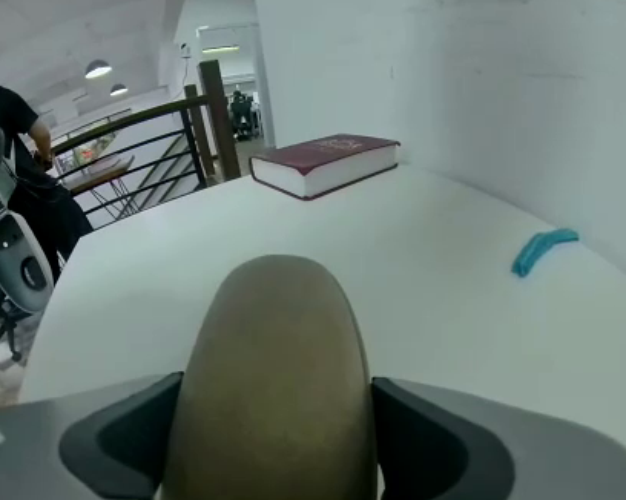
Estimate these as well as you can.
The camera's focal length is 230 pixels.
How far is the maroon book at (327, 164) away from pixel (238, 106)?
A. 498.6 cm B. 263.0 cm
Answer: A.
How far is pixel (229, 235) away from pixel (333, 220)?
A. 12.0 cm B. 5.9 cm
Answer: A.
How far is pixel (229, 244) away from pixel (106, 325)?
A. 24.8 cm B. 14.3 cm C. 8.2 cm D. 43.1 cm
Answer: B.
How far is pixel (186, 252) away from pixel (347, 146)?
A. 13.5 cm B. 29.4 cm
Answer: B.
